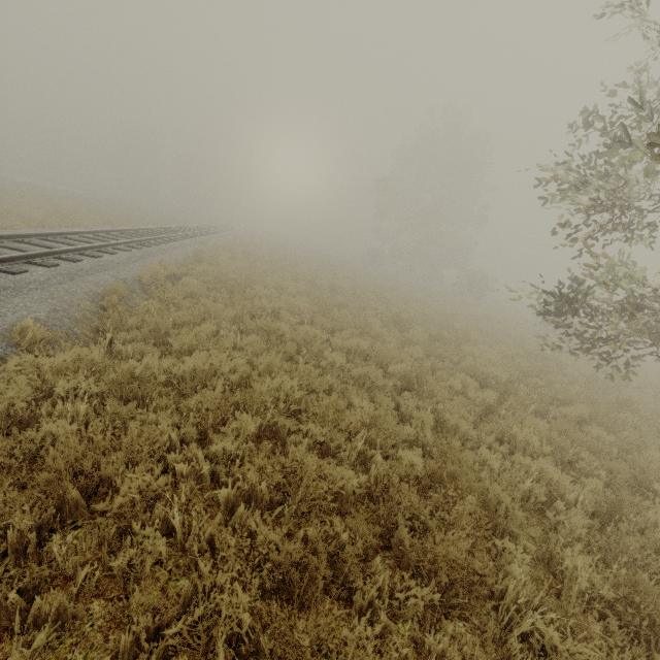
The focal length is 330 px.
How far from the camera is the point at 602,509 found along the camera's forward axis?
15.2 ft

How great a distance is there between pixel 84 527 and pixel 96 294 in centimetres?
587

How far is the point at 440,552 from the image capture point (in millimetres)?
2938

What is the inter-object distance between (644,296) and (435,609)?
648 cm

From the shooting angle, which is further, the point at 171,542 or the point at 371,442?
the point at 371,442

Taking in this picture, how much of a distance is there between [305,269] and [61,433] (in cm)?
1785

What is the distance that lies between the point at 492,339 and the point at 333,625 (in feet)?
42.8

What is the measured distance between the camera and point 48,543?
8.57 feet

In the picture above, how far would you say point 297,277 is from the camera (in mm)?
17203

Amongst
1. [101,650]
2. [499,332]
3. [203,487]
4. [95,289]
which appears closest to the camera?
[101,650]

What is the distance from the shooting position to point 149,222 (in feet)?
80.6

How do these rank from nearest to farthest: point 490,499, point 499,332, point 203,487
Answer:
point 203,487 < point 490,499 < point 499,332

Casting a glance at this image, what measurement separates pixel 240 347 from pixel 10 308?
389 centimetres

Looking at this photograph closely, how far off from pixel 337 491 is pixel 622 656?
2661 mm

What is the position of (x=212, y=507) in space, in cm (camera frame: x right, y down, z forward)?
(-123, 187, 347)

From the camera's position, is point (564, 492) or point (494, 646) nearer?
point (494, 646)

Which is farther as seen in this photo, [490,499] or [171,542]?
[490,499]

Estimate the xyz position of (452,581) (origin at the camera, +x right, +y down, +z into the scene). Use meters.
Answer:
(1.13, 2.32, 3.05)

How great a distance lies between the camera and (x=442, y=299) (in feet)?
82.2

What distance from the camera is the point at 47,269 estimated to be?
7.55 m

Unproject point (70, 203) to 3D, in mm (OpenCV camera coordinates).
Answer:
(-19550, -9522, 24875)

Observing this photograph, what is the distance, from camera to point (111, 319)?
640 centimetres
